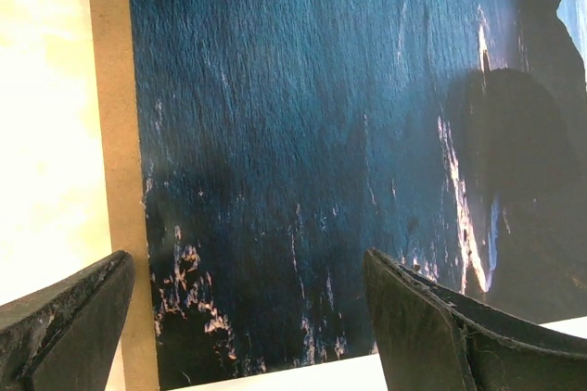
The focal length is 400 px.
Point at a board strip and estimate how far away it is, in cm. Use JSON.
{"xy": [115, 165], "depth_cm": 15.5}
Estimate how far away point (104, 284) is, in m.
0.120
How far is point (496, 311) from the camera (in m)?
0.091
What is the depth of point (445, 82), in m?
0.190
